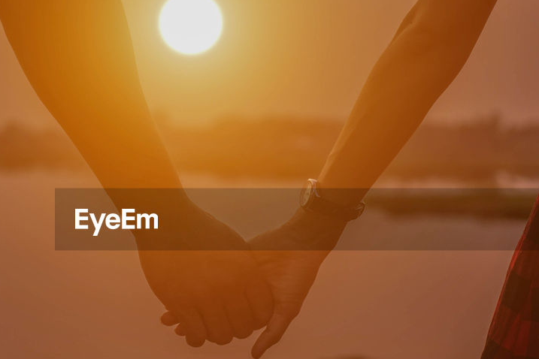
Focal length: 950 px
What's the camera's distance to the wristwatch? A rough figure will do. Answer: 87 centimeters
The surface at 406,90 is less than 65 centimeters from camera, true? Answer: no
how far away is the surface at 366,139 from the camera in this shot
A rough figure will do. Answer: 84 centimeters
